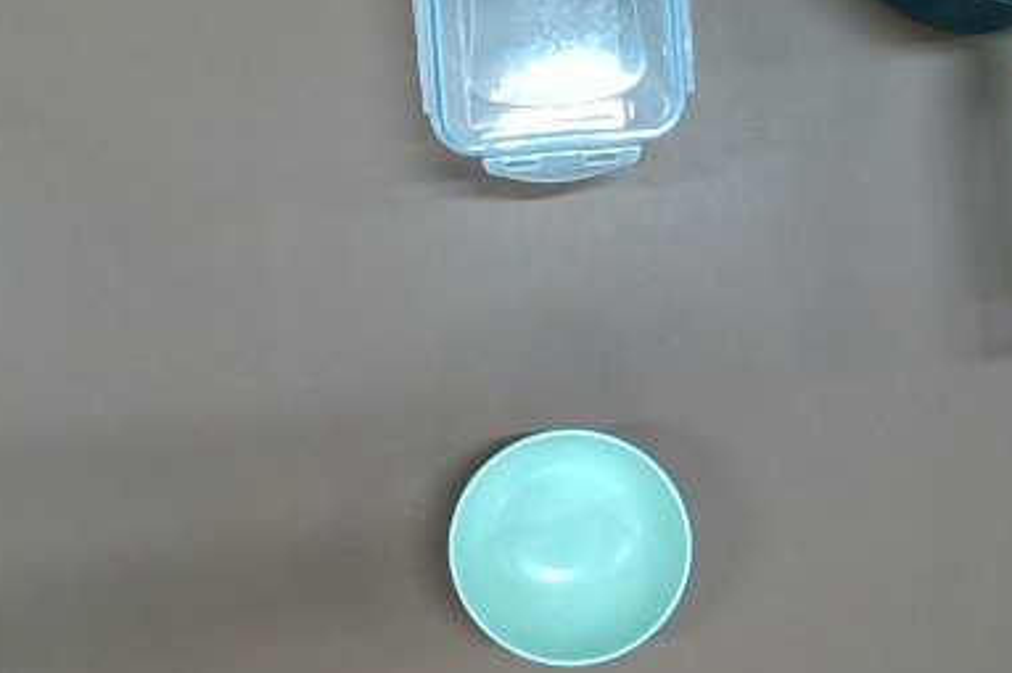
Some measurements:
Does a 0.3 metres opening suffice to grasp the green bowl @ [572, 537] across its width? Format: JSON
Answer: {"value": true}
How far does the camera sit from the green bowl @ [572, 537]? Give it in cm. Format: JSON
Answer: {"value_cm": 61.5}
